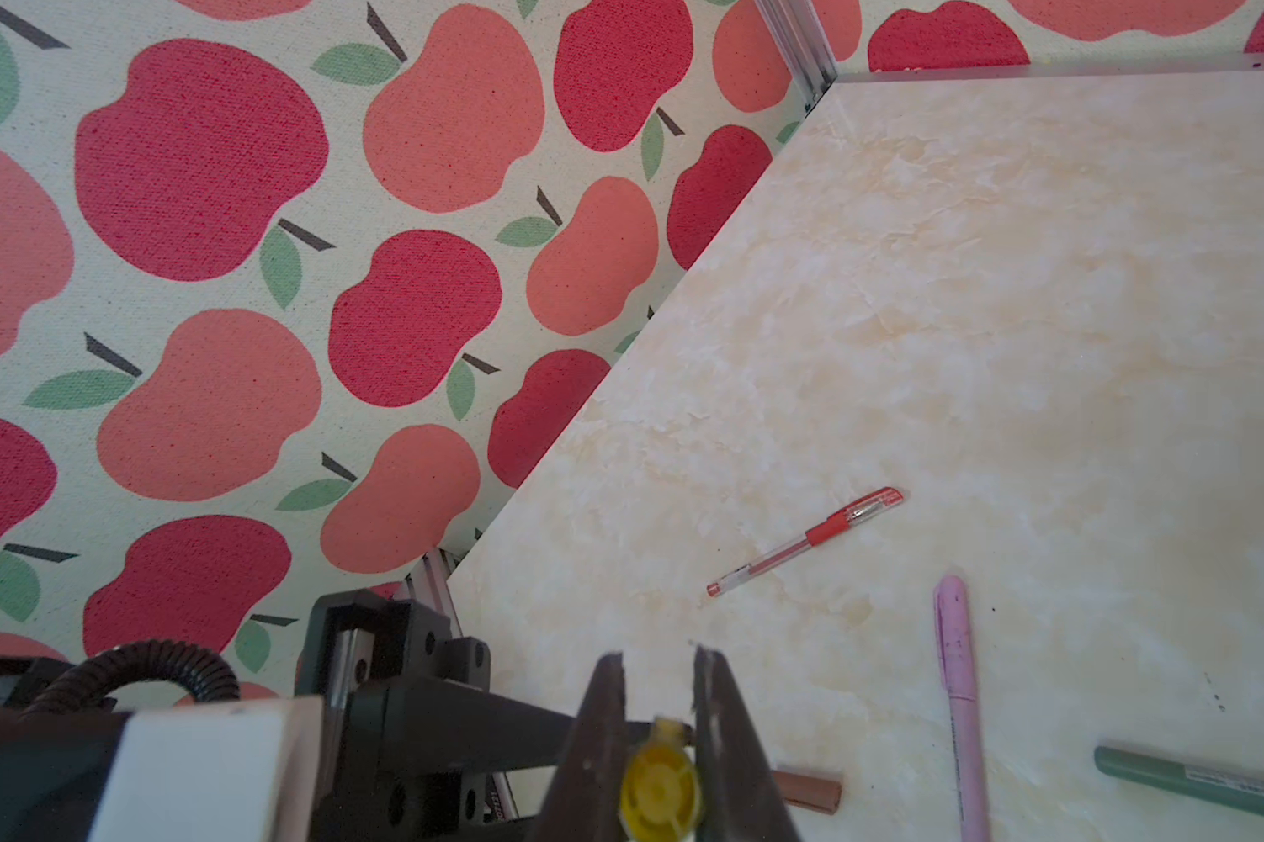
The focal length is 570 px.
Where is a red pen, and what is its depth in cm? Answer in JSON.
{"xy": [882, 499], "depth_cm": 37.5}
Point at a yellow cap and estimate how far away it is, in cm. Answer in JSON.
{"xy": [663, 807], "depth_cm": 7.6}
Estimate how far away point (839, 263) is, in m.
0.52
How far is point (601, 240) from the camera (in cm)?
66.0
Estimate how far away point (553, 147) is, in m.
0.60
